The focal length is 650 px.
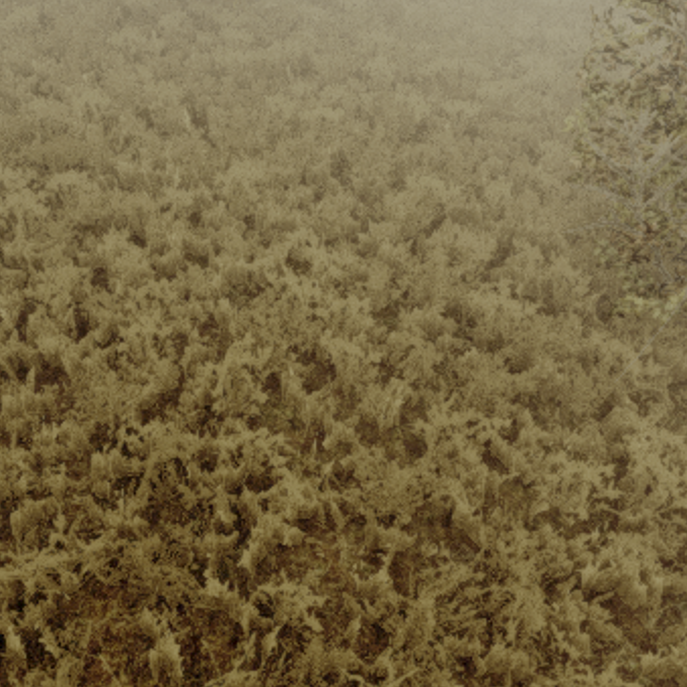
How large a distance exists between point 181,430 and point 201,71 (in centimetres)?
642

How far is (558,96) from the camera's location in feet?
32.8

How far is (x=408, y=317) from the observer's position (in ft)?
21.1

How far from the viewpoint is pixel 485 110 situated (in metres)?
9.17

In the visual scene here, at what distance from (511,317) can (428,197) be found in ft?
6.09

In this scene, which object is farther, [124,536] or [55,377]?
[55,377]

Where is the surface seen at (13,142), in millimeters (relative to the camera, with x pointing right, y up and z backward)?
(-4293, 2597, -7759)

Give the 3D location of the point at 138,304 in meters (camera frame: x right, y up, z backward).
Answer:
(-2.13, 0.42, -6.55)

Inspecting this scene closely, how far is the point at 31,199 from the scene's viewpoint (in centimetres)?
663

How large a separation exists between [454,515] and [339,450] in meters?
1.05

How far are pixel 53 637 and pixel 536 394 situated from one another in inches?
175

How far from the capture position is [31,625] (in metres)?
4.45

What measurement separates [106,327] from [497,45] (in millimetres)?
8246

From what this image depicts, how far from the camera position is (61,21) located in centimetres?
911

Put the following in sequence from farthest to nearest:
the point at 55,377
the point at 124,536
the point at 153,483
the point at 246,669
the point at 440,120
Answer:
the point at 440,120 → the point at 55,377 → the point at 153,483 → the point at 124,536 → the point at 246,669

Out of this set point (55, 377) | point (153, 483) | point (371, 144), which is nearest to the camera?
point (153, 483)

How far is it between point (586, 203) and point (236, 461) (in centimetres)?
530

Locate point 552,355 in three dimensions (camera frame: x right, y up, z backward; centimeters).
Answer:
(193, -6, -641)

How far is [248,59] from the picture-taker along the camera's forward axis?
9.34m

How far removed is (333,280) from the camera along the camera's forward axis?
6.87 m

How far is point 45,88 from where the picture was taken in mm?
8651

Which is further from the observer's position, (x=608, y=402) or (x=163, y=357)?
(x=608, y=402)

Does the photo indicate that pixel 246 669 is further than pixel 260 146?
No
